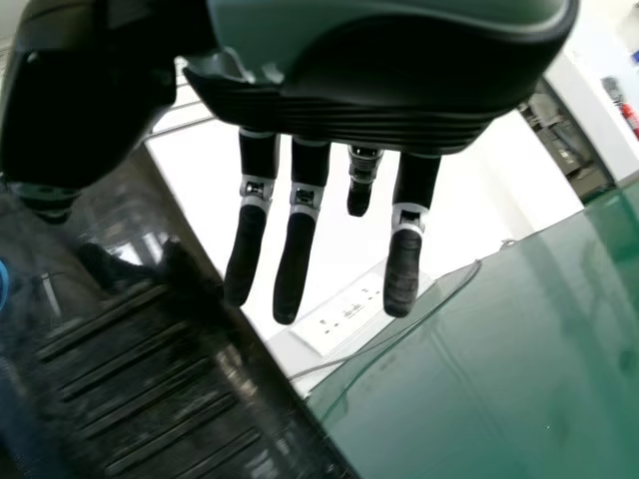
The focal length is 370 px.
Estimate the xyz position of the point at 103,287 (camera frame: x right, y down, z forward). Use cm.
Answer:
(-9.4, 2.9, 13.0)

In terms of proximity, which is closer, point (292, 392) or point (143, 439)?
point (143, 439)

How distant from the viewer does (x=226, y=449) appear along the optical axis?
12.4cm

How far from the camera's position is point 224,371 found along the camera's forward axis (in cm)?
13.7

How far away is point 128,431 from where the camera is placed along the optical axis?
0.11 m

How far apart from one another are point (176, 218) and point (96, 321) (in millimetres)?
59

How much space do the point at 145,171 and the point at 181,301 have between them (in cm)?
6.7

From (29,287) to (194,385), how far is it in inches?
3.21

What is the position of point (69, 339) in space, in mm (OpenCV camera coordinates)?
(-105, 49, 116)

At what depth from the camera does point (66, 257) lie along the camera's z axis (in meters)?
0.13

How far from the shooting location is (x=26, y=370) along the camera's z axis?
0.10 meters

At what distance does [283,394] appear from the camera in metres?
0.14

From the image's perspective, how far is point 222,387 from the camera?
13.4 cm

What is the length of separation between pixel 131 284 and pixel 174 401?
0.166 feet

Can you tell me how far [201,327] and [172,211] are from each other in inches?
2.17

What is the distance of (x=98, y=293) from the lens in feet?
0.42

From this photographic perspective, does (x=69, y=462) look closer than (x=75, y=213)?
Yes

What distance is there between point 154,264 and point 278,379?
72 mm

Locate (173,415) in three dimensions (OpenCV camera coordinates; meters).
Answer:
(-0.063, 0.078, 0.122)

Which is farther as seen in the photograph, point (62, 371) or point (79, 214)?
point (79, 214)

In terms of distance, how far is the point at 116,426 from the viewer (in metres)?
0.11
